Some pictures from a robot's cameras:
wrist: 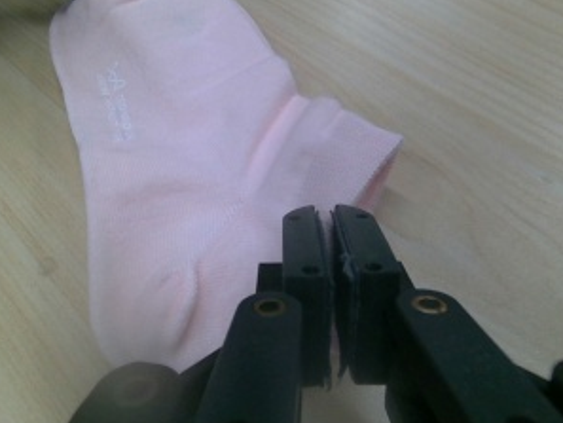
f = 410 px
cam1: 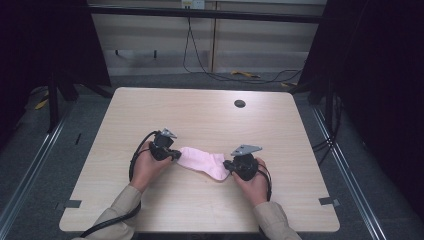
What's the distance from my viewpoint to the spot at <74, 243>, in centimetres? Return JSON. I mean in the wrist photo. {"estimate_cm": 13.0}
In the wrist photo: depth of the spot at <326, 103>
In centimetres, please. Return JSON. {"estimate_cm": 13.0}
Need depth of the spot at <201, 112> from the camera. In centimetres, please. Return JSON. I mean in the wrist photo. {"estimate_cm": 13.9}
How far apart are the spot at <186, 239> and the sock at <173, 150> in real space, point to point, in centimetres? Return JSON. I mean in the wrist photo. {"estimate_cm": 3.7}
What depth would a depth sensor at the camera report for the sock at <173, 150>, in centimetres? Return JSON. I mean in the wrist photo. {"estimate_cm": 13.0}
